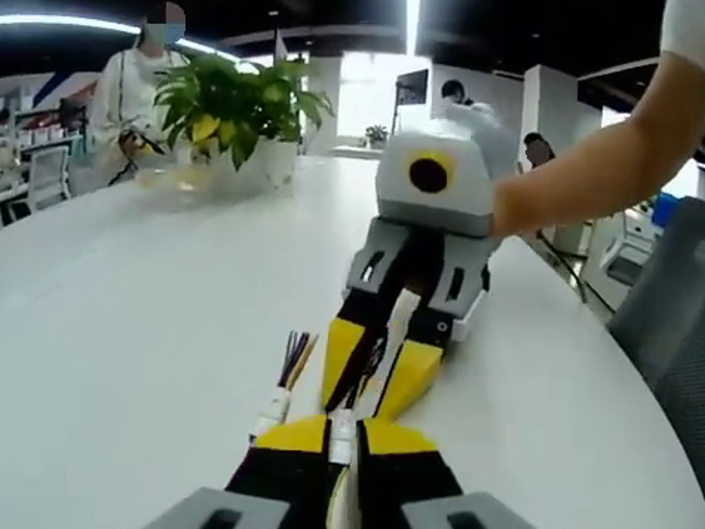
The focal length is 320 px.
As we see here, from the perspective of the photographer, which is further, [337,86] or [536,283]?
[337,86]

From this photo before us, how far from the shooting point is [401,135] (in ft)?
0.582

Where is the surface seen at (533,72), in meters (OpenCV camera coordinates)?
(2.974, -3.174, 3.781)

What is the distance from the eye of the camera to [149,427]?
0.391 ft

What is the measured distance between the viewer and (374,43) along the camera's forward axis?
176.25 inches

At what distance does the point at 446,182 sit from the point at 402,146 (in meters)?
0.033

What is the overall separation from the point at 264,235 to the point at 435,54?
18.701 feet

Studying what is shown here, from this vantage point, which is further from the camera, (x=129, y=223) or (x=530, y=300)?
(x=129, y=223)

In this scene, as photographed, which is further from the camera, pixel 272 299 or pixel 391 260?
pixel 272 299

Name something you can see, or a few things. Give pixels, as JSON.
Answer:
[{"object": "white connector", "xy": [342, 436]}]

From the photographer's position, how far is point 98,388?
0.131 meters

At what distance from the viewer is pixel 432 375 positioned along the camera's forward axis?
0.153 metres

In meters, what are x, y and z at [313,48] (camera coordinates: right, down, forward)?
(-0.680, -3.941, 4.693)

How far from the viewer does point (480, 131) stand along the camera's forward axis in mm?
175

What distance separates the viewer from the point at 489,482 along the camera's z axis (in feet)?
0.361

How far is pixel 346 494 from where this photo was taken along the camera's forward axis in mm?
107

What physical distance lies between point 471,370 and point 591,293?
119.86 inches

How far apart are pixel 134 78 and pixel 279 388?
1486 mm
